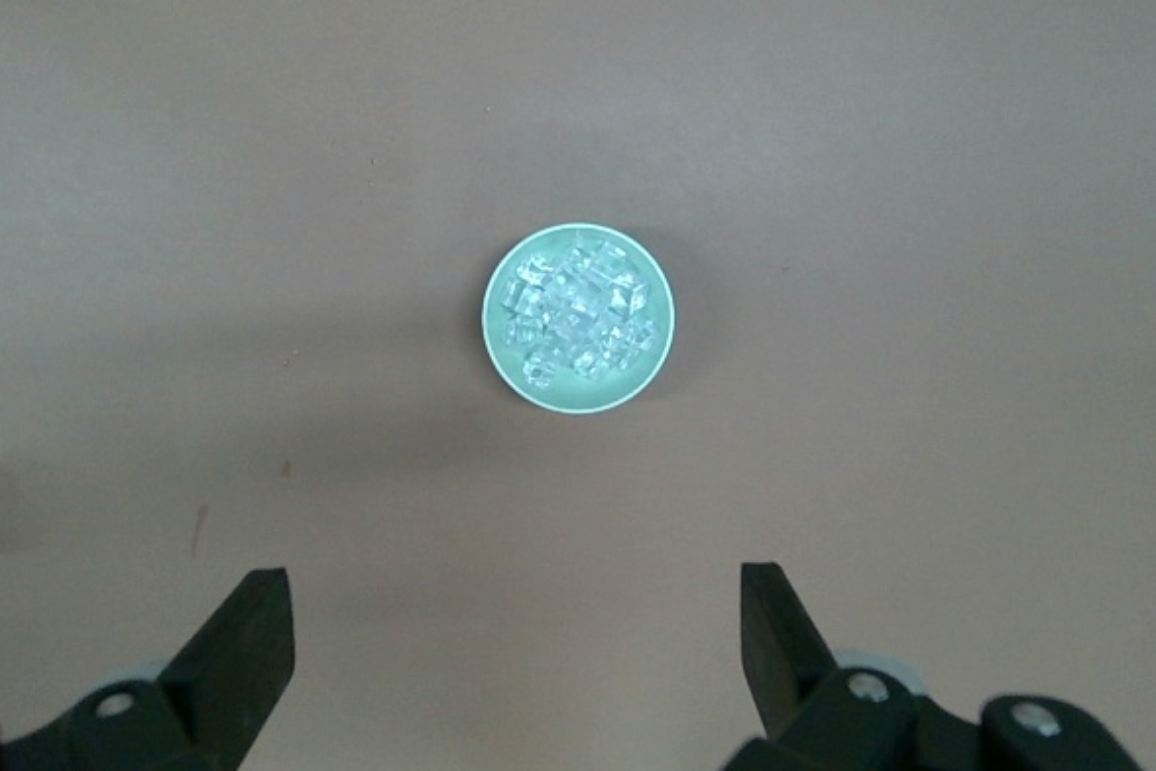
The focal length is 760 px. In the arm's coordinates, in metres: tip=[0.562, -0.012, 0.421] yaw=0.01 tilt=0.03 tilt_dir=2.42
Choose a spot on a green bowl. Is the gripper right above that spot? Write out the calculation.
Green bowl: pixel (580, 317)
Spot straight below the gripper: (558, 331)
Error right in the picture ~ 0.016 m
Error up in the picture ~ 0.010 m
Picture right, in the arm's axes = (cos(yaw), sin(yaw)) = (cos(0.01), sin(0.01)) = (1.000, 0.010)
Picture up, in the arm's axes = (-sin(yaw), cos(yaw)) = (-0.010, 1.000)
Move = error right * picture right + error up * picture up = 0.016 * (1.000, 0.010) + 0.010 * (-0.010, 1.000) = (0.016, 0.010) m
Goal = tip + move = (0.562, -0.012) + (0.016, 0.010) = (0.578, -0.002) m
Length of the move = sqrt(0.016**2 + 0.010**2) = 0.019 m
Lined up (within 0.02 m)? 0.019 < 0.02, so yes
